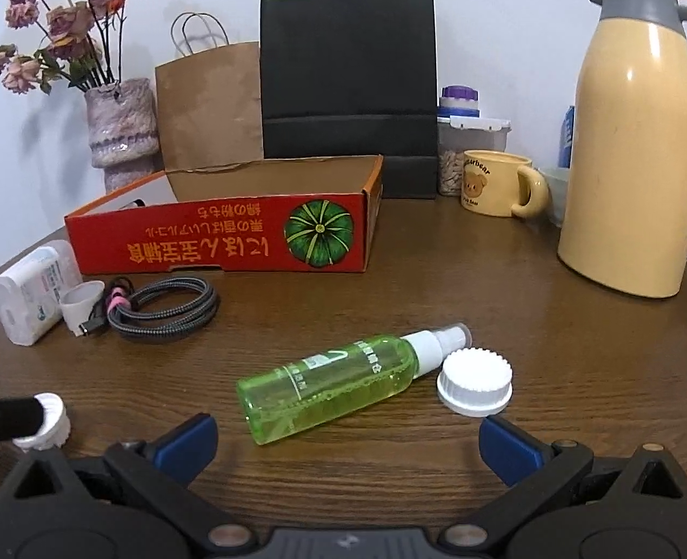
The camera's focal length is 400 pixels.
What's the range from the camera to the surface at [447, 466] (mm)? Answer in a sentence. The depth of the surface at [447, 466] is 161 millimeters.
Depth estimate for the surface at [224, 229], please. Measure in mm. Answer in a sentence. From the lens, the surface at [224, 229] is about 341 millimeters away.
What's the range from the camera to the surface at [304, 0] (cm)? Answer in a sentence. Along the camera's viewing axis, the surface at [304, 0] is 48.1 centimeters out.
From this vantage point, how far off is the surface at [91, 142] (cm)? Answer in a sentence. The z-distance from the camera to the surface at [91, 142] is 57.7 centimeters.
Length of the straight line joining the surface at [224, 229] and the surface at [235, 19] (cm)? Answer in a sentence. The distance from the surface at [224, 229] to the surface at [235, 19] is 49.4 centimeters.
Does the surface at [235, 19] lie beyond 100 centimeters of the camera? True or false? False.
